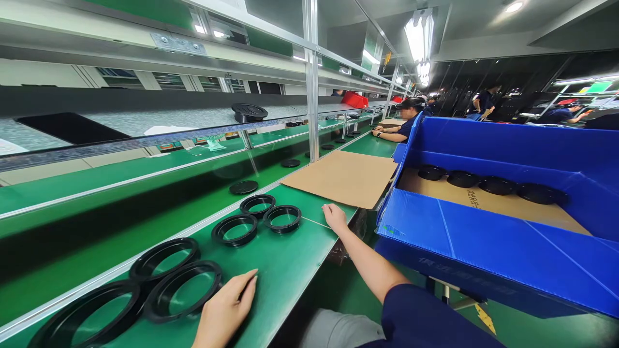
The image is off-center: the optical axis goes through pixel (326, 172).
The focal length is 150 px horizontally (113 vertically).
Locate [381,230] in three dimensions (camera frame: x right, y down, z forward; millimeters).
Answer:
(98, 138, 275)

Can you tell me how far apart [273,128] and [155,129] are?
3762 mm

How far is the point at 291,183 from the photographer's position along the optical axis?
128.3 centimetres

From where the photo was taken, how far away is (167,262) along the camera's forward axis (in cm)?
41.5

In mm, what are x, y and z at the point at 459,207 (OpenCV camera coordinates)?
(318, 111, 370)

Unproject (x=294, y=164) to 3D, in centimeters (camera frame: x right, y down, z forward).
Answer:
(-20.2, -6.8, 97.0)

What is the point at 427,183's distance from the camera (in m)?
0.716

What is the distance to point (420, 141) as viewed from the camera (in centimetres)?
72.9

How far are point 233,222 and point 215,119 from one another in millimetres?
472

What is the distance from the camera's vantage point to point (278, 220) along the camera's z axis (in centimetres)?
55.8

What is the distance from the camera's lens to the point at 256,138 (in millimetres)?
3092

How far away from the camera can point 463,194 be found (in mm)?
647

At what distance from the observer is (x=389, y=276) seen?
0.351m

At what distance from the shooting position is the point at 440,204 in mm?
378

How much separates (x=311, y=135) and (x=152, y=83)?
2.508 m

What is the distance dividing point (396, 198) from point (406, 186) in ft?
1.138
